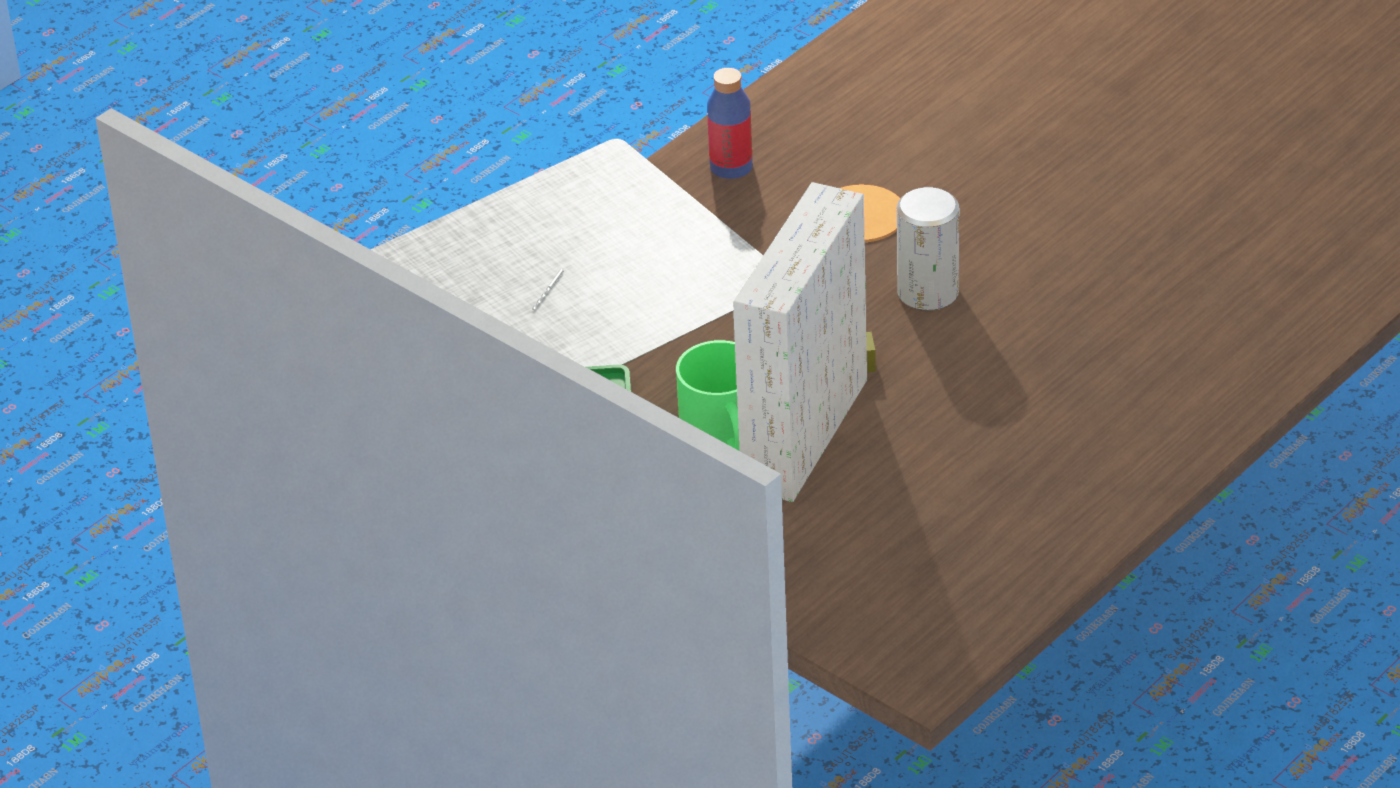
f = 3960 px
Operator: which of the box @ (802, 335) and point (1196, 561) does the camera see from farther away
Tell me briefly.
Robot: Given the box @ (802, 335) and point (1196, 561), the farther one from the lens is point (1196, 561).
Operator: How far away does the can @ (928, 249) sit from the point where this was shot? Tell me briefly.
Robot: Along the camera's viewing axis, the can @ (928, 249) is 4.18 m out.
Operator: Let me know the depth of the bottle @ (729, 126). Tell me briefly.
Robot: Relative to the camera, the bottle @ (729, 126) sits at a depth of 4.39 m.
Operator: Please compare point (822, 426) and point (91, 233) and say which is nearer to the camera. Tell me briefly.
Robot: Of point (822, 426) and point (91, 233), the shallower in depth is point (822, 426).
